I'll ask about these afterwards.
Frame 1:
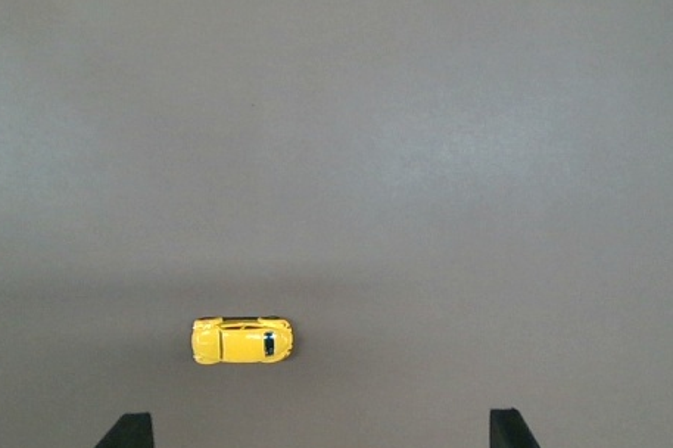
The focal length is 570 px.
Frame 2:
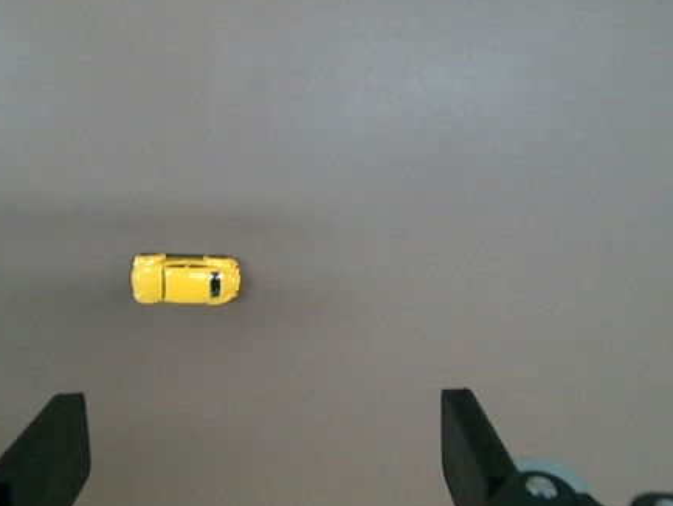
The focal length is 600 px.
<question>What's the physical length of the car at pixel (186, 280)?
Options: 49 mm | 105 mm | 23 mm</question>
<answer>105 mm</answer>
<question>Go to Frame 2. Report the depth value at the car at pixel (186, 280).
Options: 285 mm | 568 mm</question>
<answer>568 mm</answer>
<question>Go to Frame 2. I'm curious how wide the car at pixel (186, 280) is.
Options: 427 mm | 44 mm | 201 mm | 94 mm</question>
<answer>44 mm</answer>
